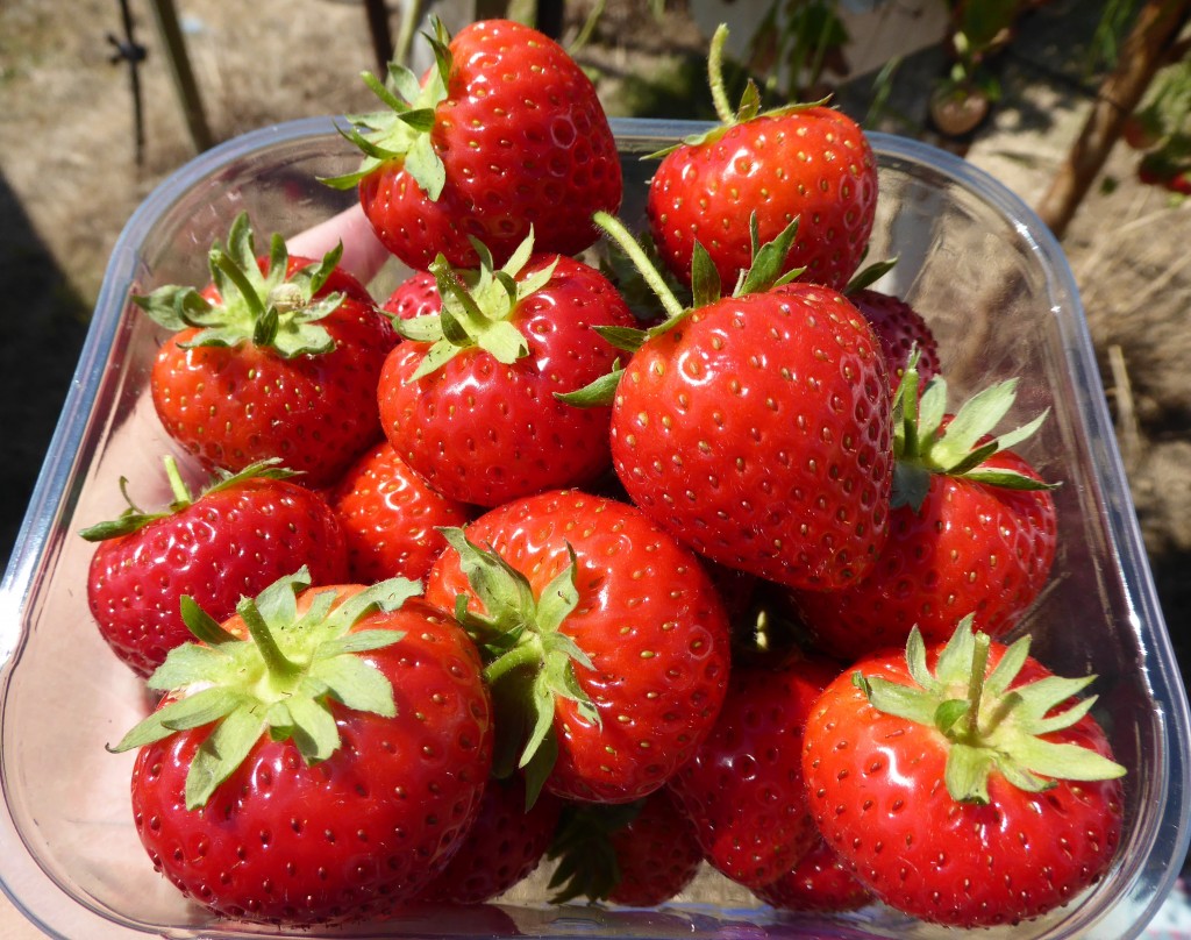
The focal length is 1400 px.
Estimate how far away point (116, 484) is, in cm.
20.4
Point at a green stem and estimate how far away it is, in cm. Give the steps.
Location: (640, 262)
Endpoints: (601, 212), (682, 314)
Span in the image = √((682 − 601)² + (314 − 212)²) = 130 px
Real span ≈ 1.5 cm
Distance from the camera = focal length × real span ÷ span in the image = 1400 × 1.5 ÷ 130 = 16.2 cm
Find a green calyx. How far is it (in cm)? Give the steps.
Location: (271, 677)
Endpoints: (114, 750), (419, 591)
Span in the image = √((419 − 114)² + (750 − 591)²) = 344 px
Real span ≈ 3.4 cm
Distance from the camera = focal length × real span ÷ span in the image = 1400 × 3.4 ÷ 344 = 13.8 cm
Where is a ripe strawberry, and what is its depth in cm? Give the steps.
Location: (312, 754)
Endpoints: (155, 864), (469, 640)
Span in the image = √((469 − 155)² + (864 − 640)²) = 386 px
Real span ≈ 3.9 cm
Distance from the camera = focal length × real span ÷ span in the image = 1400 × 3.9 ÷ 386 = 14.1 cm
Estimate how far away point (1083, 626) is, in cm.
19.0
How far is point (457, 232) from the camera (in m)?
0.18
